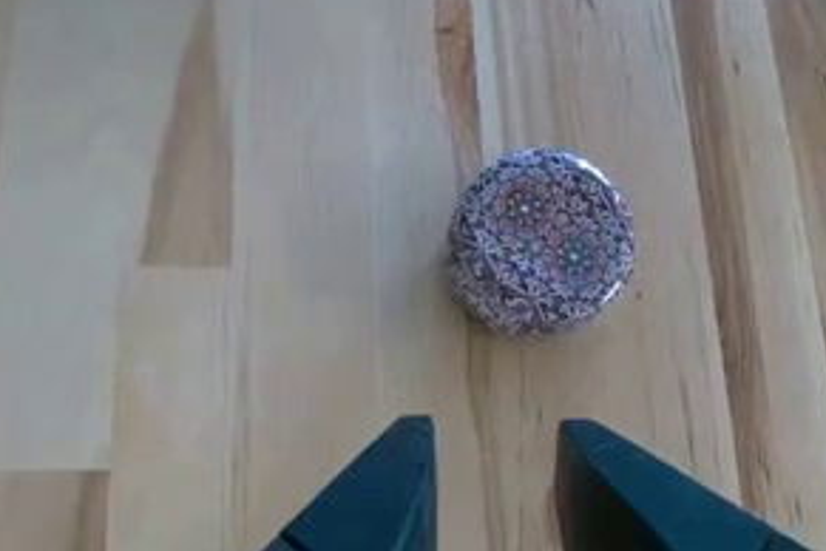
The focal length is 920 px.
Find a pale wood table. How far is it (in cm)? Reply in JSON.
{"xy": [211, 123], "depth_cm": 34.3}
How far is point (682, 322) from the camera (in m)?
0.351
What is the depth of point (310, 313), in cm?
32.9
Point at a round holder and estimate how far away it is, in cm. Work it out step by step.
Location: (540, 239)
Endpoints: (542, 149), (542, 336)
Size in the image = 336 − 149 = 187 px
Real size ≈ 6.5 cm
Depth = focal length × real size ÷ size in the image = 920 × 6.5 ÷ 187 = 32.0 cm
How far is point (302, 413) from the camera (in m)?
0.318
